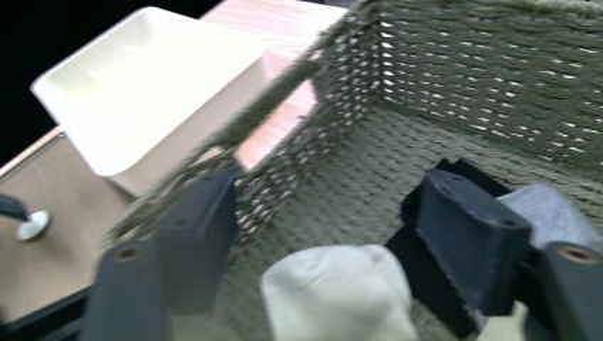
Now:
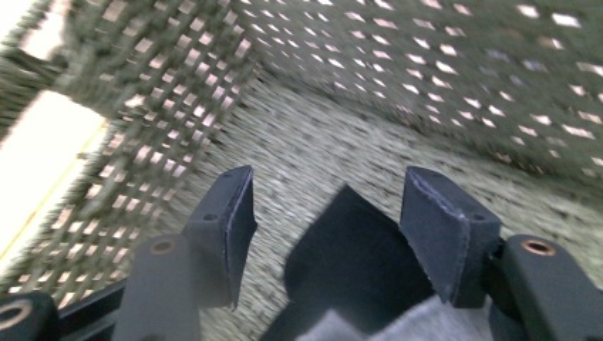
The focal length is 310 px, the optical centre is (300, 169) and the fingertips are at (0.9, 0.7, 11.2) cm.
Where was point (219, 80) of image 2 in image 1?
[360, 99]
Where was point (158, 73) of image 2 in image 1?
[342, 84]
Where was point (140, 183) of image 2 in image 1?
[311, 148]
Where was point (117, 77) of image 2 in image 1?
[330, 80]
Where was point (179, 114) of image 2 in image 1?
[340, 112]
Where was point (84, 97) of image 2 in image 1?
[318, 85]
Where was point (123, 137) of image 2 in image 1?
[321, 113]
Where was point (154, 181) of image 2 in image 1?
[316, 150]
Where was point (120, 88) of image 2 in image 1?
[329, 86]
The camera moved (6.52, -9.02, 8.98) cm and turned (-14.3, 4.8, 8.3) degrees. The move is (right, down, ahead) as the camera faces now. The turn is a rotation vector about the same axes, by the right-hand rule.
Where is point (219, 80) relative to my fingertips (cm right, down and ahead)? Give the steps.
Match in image 1: (360, 99)
Lens distortion: small
Corrected for the turn = (360, 99) rotated by (14.3, -4.8, -8.3) degrees = (320, 5)
Disparity in x = 320 - 219 = 101 px
Pixels from centre = 320 - 300 = 20 px
Depth = (focal length × move right - pixels from centre × move ahead) / disparity = (310 × 6.52 - 20 × 8.98) / 101 = (2021.2 - 179.6) / 101 = 1841.6 / 101 = 18.2 cm
Right of the camera = (x - centre x) × depth / focal length = (219 - 300) × 18.2 / 310 = -4.8 cm
Down from the camera = (y - centre y) × depth / focal length = (80 - 169) × 18.2 / 310 = -5.2 cm
Offset = (right, down, depth) - fingertips = (-4.8, -5.2, 18.2) - (0.9, 0.7, 11.2) = (-5.7, -5.9, 7.0) cm
If I closed now, would that point be between the fingertips? no
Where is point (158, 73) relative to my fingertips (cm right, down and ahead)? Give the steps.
Match in image 1: (342, 84)
Lens distortion: small
Corrected for the turn = (342, 84) rotated by (14.3, -4.8, -8.3) degrees = (299, -10)
Disparity in x = 299 - 158 = 141 px
Pixels from centre = 299 - 300 = -1 px
Depth = (focal length × move right - pixels from centre × move ahead) / disparity = (310 × 6.52 - (-1) × 8.98) / 141 = (2021.2 - (-8.98)) / 141 = 2030.18 / 141 = 14.4 cm
Right of the camera = (x - centre x) × depth / focal length = (158 - 300) × 14.4 / 310 = -6.6 cm
Down from the camera = (y - centre y) × depth / focal length = (73 - 169) × 14.4 / 310 = -4.5 cm
Offset = (right, down, depth) - fingertips = (-6.6, -4.5, 14.4) - (0.9, 0.7, 11.2) = (-7.5, -5.2, 3.2) cm
If I closed now, would that point be between the fingertips? no
